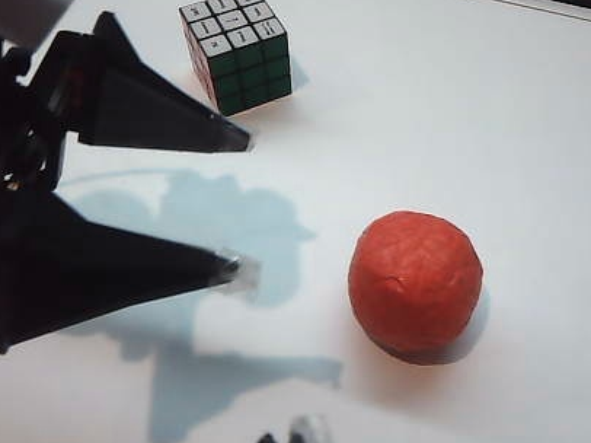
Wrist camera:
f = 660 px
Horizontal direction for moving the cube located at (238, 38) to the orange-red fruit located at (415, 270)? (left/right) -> Right
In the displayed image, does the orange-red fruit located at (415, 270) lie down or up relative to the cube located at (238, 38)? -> Down
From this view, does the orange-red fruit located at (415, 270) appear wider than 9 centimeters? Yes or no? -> No
